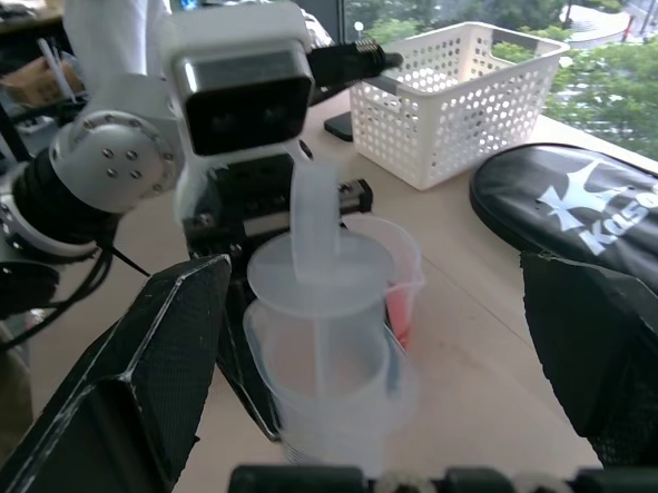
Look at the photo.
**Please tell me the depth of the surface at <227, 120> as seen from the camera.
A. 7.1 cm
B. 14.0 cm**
B. 14.0 cm

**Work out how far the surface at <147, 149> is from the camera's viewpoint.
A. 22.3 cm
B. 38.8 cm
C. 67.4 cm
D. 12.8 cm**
A. 22.3 cm

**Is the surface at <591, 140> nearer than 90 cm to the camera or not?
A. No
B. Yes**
B. Yes

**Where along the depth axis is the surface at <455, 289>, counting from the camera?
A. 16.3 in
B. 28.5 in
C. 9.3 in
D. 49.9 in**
A. 16.3 in

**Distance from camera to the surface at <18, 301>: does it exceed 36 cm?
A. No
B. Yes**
A. No

